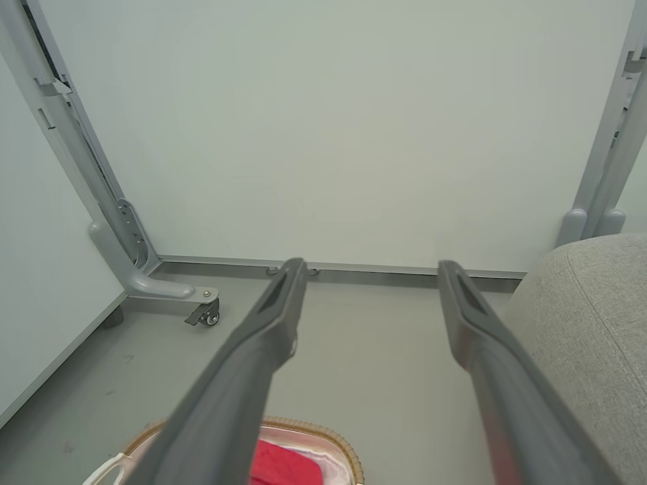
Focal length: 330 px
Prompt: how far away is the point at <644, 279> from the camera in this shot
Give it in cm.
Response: 26.4

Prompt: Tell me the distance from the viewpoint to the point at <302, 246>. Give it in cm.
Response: 77.0

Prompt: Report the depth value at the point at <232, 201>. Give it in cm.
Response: 74.3

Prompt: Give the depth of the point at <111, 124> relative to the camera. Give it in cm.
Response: 70.3

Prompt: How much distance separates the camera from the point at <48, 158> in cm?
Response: 60.5

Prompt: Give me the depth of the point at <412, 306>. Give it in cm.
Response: 73.4

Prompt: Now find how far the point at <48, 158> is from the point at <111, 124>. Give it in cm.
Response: 14.3

